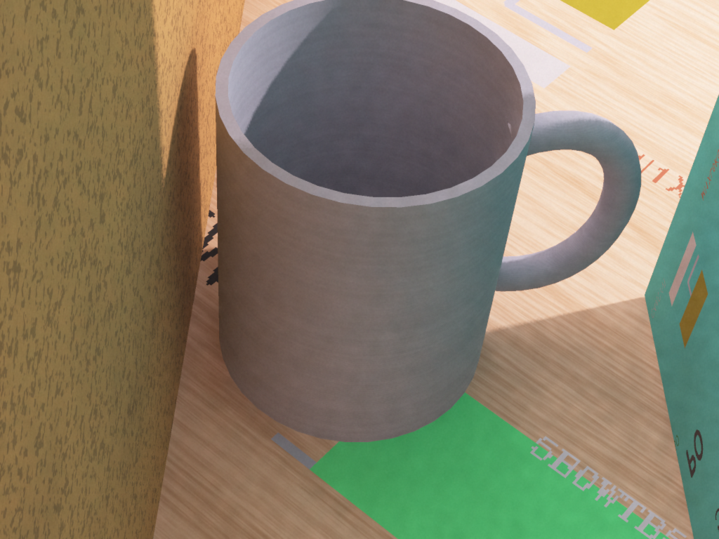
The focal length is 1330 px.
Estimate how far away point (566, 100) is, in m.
0.46
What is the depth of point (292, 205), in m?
0.30
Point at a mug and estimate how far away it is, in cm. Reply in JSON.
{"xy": [382, 272], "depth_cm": 31.0}
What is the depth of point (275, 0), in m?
0.49
